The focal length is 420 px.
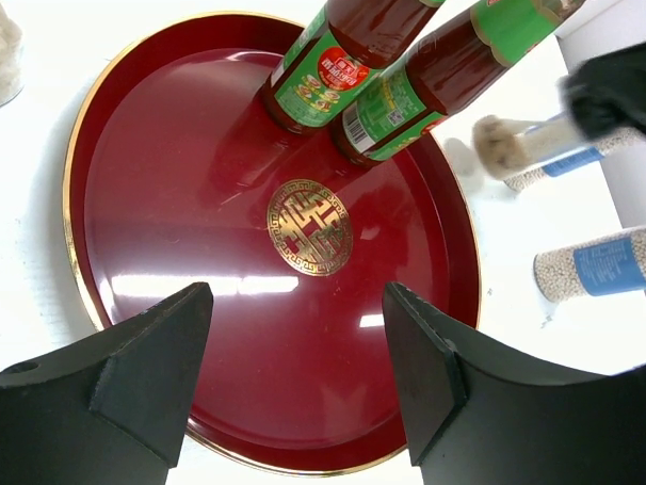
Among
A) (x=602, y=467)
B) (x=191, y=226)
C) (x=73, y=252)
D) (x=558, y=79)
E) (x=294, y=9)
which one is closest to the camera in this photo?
(x=602, y=467)

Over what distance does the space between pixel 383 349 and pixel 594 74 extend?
256 mm

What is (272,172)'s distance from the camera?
0.282m

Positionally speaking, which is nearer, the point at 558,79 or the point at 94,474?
the point at 94,474

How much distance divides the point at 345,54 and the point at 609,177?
25.78 inches

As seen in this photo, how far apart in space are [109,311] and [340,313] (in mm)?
143

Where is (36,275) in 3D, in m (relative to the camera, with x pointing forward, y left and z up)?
(0.189, 0.135, -0.016)

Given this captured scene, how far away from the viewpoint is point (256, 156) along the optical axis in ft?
0.914

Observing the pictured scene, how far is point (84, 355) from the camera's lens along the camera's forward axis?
81mm

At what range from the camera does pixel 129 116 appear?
0.770ft

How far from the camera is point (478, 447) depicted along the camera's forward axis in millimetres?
67

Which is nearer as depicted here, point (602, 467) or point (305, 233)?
point (602, 467)

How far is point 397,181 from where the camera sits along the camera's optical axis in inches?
14.02

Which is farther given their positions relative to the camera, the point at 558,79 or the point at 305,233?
the point at 558,79

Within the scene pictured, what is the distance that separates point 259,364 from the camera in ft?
0.777

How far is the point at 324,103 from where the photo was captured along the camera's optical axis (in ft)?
0.882

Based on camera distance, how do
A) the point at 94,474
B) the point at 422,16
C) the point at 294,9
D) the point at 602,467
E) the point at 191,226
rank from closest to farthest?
the point at 602,467, the point at 94,474, the point at 422,16, the point at 191,226, the point at 294,9

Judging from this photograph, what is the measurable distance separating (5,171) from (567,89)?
1.251ft

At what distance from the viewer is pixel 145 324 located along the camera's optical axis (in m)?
0.100

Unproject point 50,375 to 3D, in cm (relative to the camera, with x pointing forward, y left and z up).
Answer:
(6.6, 4.5, -2.2)

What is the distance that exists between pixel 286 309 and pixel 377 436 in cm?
9.8

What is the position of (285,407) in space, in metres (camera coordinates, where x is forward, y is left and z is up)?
(0.238, 0.022, -0.095)

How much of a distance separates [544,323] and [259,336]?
0.324 metres
